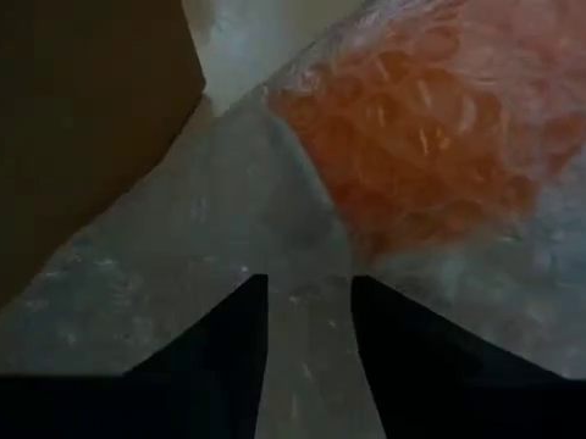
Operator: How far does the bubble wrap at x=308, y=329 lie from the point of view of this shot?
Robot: It's 151 millimeters away.
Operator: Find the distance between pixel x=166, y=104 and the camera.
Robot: Approximately 174 millimeters.
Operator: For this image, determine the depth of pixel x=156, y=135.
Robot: The depth is 176 millimeters.
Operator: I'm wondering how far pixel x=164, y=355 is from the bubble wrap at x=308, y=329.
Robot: I get 95 millimeters.
